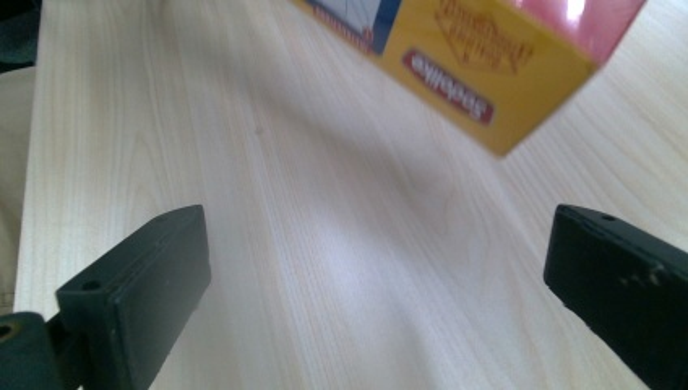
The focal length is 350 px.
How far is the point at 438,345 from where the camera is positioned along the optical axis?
0.576 ft

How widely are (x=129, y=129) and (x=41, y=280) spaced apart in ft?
0.349

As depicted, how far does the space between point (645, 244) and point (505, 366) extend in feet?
0.413

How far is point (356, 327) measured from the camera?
0.591 ft

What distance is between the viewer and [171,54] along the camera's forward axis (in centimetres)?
27.7

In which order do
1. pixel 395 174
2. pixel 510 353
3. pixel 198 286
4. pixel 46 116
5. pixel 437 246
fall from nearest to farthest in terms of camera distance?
pixel 198 286
pixel 510 353
pixel 437 246
pixel 395 174
pixel 46 116

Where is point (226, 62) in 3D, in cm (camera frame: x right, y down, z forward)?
(-9.1, -10.2, 27.2)

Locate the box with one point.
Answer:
(487, 73)

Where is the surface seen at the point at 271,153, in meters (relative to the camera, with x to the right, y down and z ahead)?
(-0.047, -0.027, 0.231)

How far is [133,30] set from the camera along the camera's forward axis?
0.957ft

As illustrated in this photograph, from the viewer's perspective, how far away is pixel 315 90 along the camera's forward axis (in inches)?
10.12

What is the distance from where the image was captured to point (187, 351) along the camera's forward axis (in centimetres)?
17.5

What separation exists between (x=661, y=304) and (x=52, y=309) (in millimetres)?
249

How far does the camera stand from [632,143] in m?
0.231

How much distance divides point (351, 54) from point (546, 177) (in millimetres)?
165

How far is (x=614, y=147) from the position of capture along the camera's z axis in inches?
9.04

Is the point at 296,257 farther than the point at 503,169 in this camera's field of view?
No

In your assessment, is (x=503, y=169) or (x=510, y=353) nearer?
(x=510, y=353)
